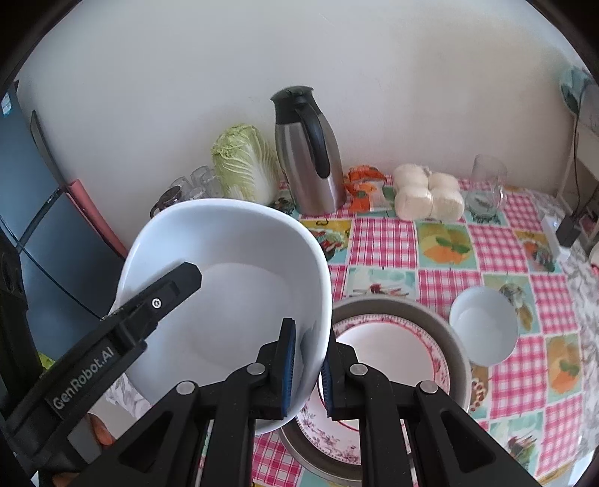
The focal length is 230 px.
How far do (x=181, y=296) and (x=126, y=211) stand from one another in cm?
127.7

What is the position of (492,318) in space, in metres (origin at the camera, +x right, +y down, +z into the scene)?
(0.266, 0.076, 0.236)

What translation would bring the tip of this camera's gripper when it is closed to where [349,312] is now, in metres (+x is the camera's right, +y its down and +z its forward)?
(0.056, 0.024, 0.148)

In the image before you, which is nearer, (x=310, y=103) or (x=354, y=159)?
(x=310, y=103)

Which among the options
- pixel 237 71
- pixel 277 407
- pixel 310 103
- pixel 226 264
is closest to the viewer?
pixel 277 407

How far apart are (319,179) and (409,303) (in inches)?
11.58

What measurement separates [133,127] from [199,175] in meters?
0.390

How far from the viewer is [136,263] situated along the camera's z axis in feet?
0.323

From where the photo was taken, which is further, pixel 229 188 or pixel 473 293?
pixel 229 188

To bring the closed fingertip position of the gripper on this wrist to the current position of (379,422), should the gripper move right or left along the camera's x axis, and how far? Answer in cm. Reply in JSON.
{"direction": "right", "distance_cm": 2.0}

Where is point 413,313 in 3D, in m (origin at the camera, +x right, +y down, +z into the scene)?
(0.134, 0.060, 0.254)

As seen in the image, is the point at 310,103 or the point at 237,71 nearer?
the point at 310,103

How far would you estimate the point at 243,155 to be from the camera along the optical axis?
428 millimetres

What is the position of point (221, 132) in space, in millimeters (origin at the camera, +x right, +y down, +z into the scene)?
(-242, -385, 564)

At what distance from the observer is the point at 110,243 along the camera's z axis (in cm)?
111.6

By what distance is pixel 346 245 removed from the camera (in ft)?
1.389

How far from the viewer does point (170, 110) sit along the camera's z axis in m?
0.509

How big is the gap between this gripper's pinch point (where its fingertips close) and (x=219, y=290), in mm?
63

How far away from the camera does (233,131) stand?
0.412 meters

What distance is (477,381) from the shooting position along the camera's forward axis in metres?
0.218

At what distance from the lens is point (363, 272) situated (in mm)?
377

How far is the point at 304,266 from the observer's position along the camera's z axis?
0.379 ft

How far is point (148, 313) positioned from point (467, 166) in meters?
0.699

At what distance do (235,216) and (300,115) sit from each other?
0.937 ft

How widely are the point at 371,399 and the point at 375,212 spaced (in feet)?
1.473

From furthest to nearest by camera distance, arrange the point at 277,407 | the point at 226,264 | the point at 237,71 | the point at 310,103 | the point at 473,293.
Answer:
the point at 237,71 → the point at 310,103 → the point at 473,293 → the point at 226,264 → the point at 277,407

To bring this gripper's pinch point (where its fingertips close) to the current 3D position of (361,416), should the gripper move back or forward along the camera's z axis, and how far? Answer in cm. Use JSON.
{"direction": "back", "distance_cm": 6.4}
